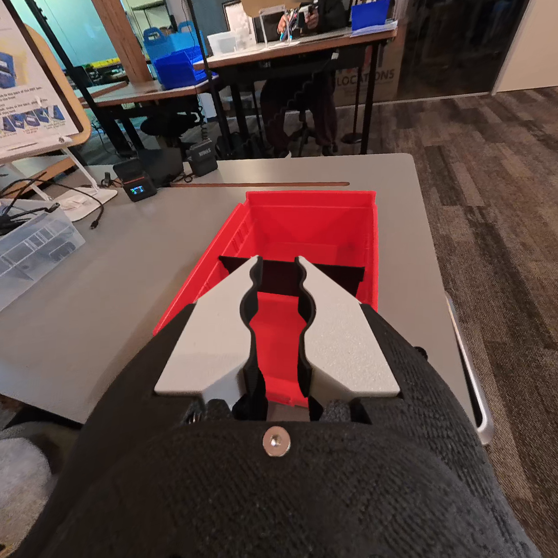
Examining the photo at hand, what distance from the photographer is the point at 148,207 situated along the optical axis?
64.2 cm

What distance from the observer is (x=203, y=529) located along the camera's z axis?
0.039 m

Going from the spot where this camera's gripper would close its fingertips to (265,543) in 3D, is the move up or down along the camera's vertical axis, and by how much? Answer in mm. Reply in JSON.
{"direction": "down", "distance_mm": 56}

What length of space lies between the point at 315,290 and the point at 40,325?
53.3 centimetres

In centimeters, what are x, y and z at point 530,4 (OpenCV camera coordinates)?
(246.0, -268.4, 229.2)

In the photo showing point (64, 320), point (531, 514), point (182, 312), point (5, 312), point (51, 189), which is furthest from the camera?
point (51, 189)

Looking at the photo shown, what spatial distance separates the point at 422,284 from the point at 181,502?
38.7cm

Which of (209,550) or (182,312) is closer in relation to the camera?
(209,550)

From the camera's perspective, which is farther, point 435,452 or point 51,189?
point 51,189

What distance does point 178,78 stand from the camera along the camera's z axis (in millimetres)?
1672

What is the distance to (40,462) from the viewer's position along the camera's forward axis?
0.313 m

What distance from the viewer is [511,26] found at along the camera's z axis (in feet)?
8.117

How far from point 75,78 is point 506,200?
3.100 meters

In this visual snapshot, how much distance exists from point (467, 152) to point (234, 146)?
6.721ft

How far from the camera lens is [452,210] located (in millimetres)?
1536

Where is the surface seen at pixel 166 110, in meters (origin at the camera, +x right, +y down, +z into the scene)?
(-0.869, -1.307, 1.811)

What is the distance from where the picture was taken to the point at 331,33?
1.550 metres

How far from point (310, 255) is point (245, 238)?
11.9 centimetres

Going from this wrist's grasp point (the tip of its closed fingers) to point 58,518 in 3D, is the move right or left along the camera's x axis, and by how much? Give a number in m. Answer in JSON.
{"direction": "left", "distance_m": 0.040}

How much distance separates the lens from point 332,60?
135.0 cm

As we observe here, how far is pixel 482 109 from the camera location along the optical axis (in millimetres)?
2561

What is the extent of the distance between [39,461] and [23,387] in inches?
3.99

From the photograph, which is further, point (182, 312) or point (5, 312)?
point (5, 312)

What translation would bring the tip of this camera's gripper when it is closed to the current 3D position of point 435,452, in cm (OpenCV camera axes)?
(3.5, 5.2, -10.2)

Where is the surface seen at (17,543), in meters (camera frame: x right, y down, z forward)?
(-0.251, 0.254, 0.225)

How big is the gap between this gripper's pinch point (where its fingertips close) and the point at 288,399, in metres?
0.153

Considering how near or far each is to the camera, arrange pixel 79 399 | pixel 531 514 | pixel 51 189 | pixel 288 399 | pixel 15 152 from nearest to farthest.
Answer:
pixel 288 399, pixel 79 399, pixel 15 152, pixel 531 514, pixel 51 189
